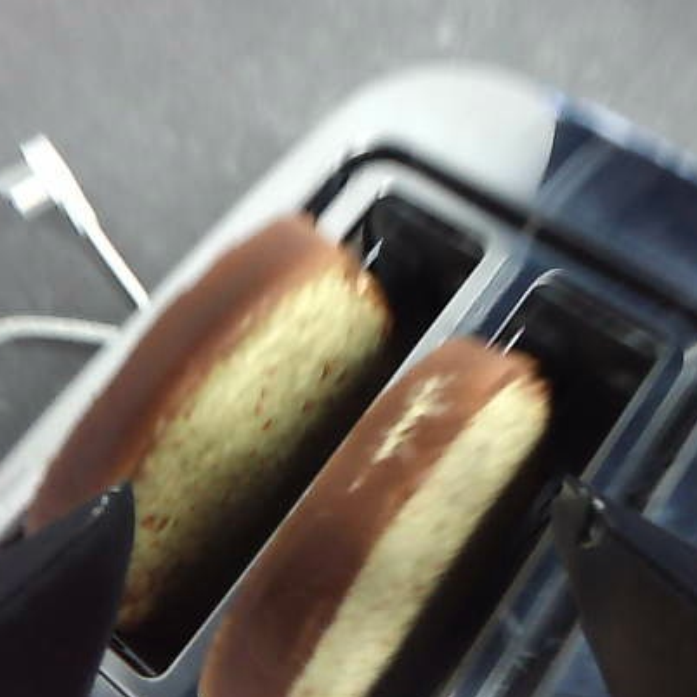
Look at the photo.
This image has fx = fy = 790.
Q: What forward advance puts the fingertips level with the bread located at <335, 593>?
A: 1.9 cm
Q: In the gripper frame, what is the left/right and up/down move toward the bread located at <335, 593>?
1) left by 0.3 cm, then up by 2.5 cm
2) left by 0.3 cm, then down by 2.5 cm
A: 2) left by 0.3 cm, then down by 2.5 cm
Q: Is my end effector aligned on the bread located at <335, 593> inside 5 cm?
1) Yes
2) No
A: 1) Yes
